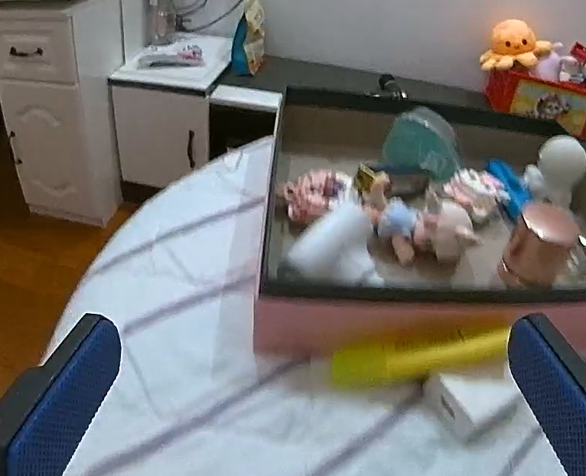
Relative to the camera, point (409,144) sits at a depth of 0.379 m.
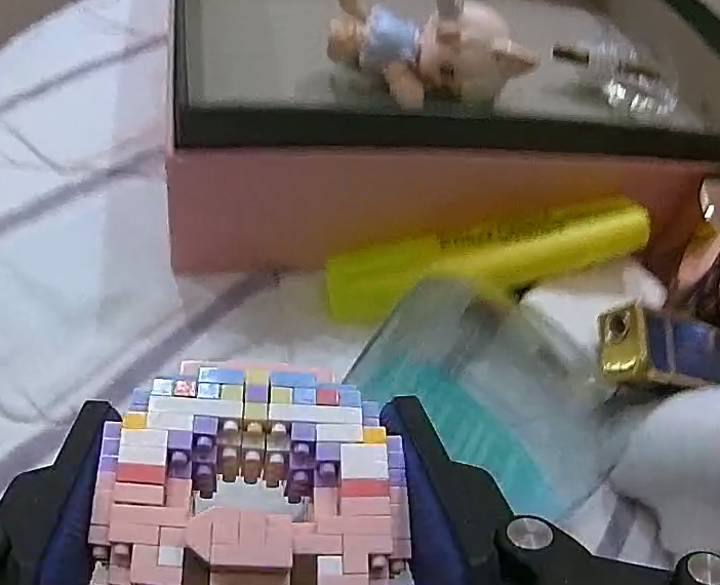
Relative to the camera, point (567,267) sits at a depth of 0.183 m.
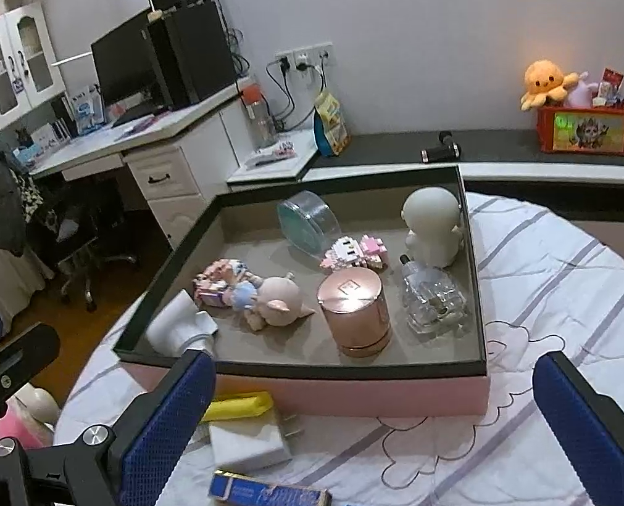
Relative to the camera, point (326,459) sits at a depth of 0.221 m.
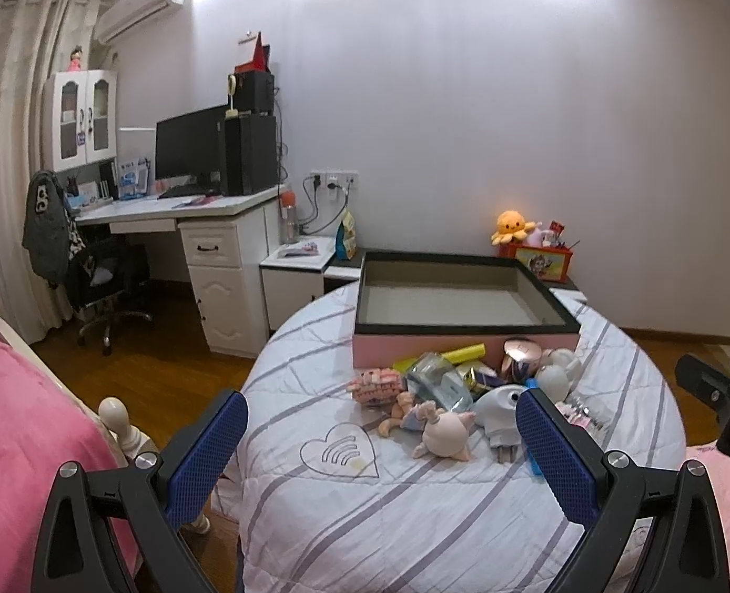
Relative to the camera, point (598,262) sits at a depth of 1.444 m.
